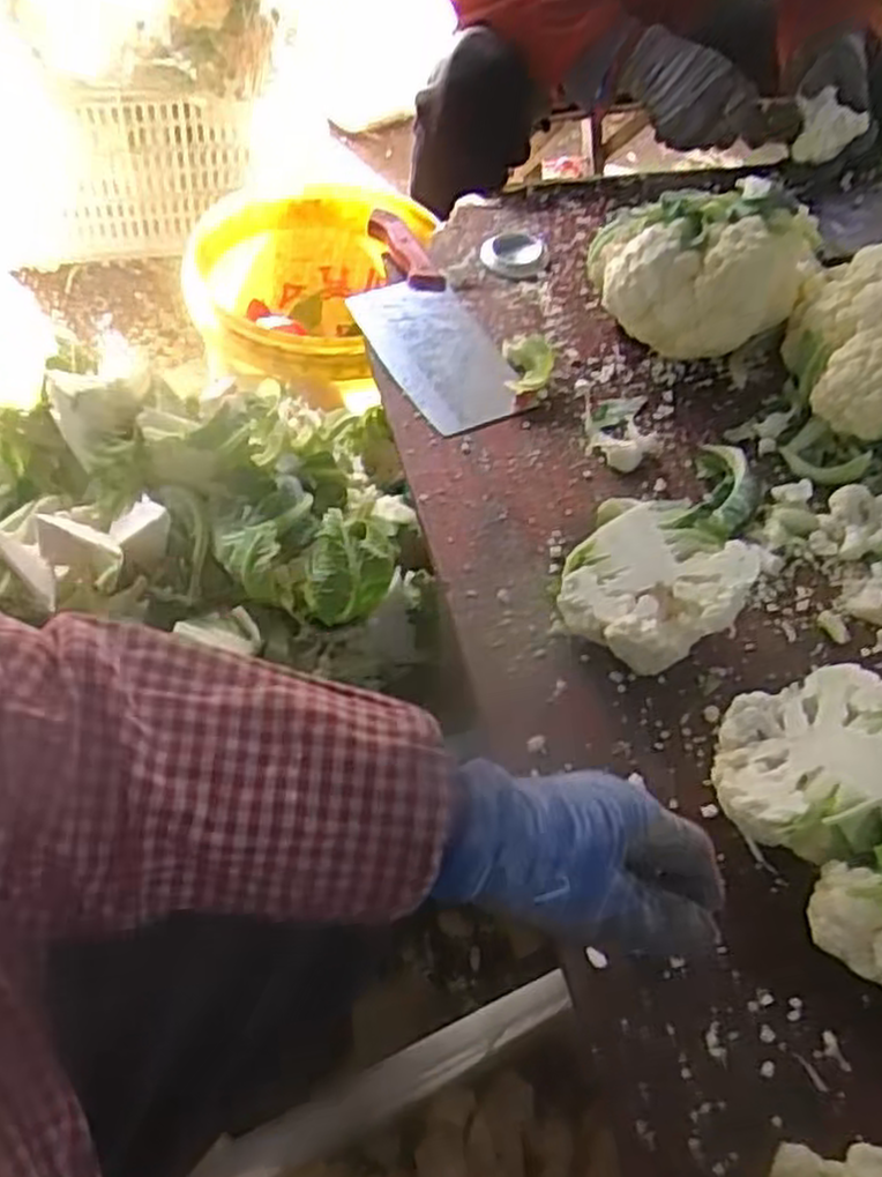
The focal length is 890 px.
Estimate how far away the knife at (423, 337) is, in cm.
75.9
